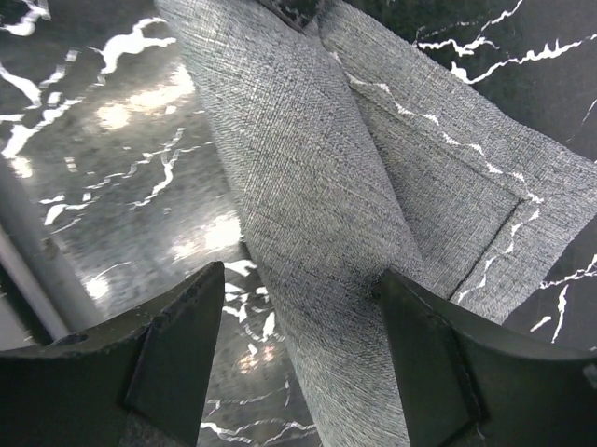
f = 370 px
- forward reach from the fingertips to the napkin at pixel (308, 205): 1.5cm
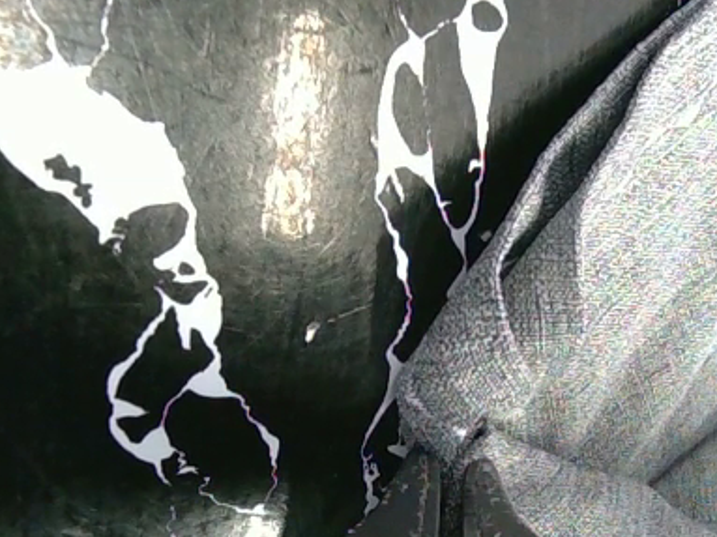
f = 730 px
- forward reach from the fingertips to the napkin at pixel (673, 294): 6.2cm
